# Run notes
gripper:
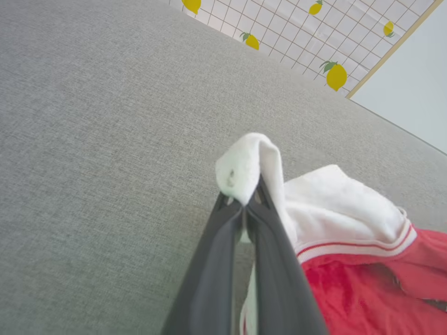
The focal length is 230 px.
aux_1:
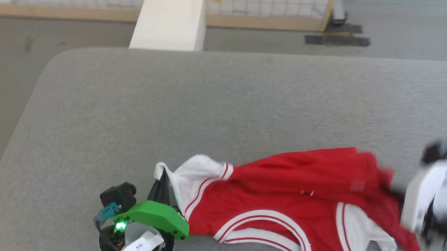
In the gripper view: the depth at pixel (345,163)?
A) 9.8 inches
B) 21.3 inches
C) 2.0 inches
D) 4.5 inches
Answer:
A) 9.8 inches
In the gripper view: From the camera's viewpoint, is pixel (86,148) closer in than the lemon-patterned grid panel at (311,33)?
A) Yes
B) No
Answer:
A) Yes
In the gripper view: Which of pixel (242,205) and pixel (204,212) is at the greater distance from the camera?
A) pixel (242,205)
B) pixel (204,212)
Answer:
B) pixel (204,212)
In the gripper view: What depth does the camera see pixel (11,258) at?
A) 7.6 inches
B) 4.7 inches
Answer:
B) 4.7 inches
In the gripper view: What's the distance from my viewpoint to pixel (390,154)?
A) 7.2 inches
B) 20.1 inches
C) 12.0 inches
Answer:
C) 12.0 inches
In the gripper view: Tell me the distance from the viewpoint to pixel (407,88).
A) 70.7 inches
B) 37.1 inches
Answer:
B) 37.1 inches
